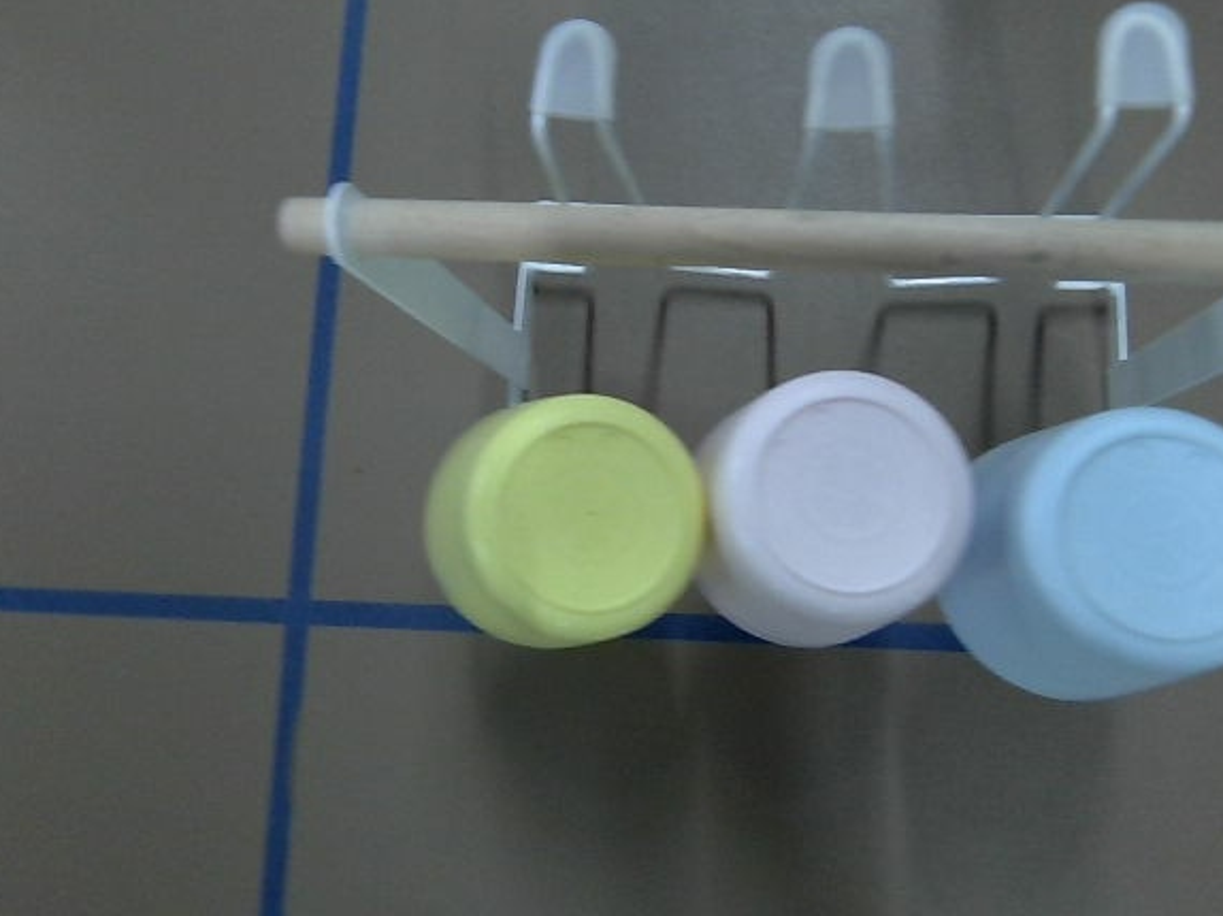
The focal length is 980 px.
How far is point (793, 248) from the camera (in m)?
0.21
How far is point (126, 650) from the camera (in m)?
0.40
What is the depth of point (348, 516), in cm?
39.7
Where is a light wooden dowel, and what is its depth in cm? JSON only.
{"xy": [493, 233], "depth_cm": 22.3}
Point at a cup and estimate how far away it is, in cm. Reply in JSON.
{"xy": [1132, 559], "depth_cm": 20.8}
